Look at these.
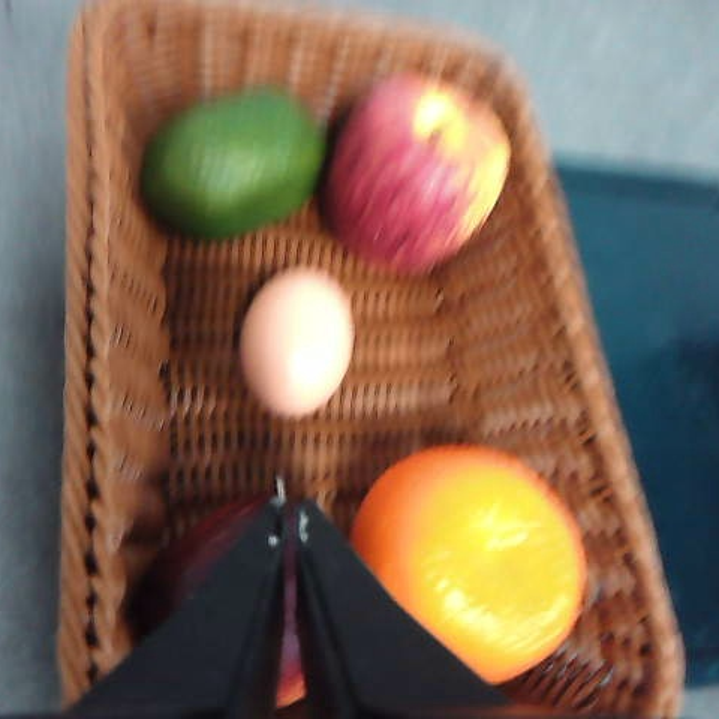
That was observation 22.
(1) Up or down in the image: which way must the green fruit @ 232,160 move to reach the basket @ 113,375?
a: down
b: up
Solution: a
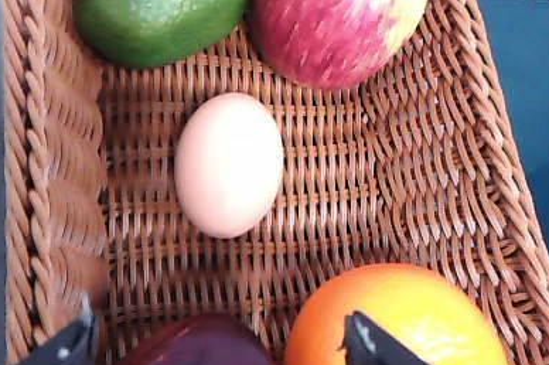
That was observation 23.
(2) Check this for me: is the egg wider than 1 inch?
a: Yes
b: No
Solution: a
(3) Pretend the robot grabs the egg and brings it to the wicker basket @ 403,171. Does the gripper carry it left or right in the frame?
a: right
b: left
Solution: a
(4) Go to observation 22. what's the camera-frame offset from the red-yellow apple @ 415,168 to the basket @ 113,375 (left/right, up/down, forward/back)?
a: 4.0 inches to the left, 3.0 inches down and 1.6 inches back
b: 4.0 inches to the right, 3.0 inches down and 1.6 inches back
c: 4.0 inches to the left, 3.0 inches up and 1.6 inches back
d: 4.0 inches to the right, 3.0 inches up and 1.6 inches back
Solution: a
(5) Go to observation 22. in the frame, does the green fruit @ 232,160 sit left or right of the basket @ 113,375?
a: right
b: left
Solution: a
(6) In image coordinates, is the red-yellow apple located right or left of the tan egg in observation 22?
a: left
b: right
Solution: b
